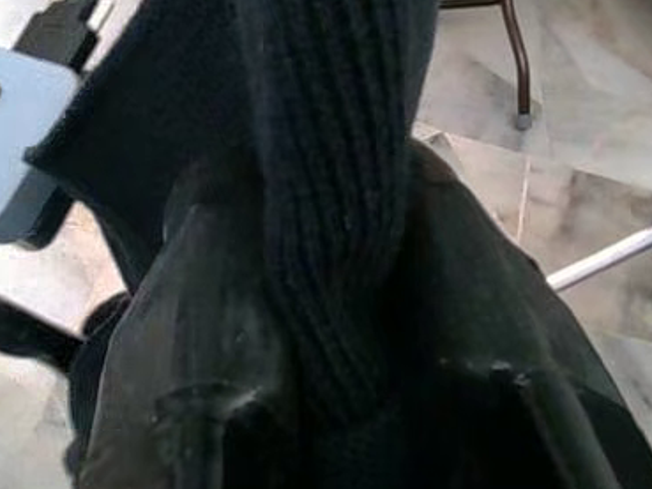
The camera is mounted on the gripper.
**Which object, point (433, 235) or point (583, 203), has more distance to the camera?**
Point (583, 203)

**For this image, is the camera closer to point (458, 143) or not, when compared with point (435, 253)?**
No

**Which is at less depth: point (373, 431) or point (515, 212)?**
Point (373, 431)

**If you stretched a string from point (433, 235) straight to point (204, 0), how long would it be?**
4.2 cm

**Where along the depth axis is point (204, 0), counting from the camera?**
8.5 cm

